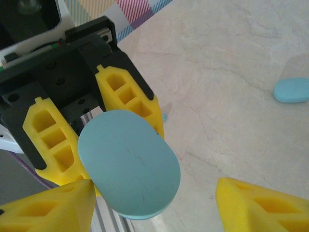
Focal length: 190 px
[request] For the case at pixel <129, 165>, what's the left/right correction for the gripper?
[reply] left by 13 millimetres
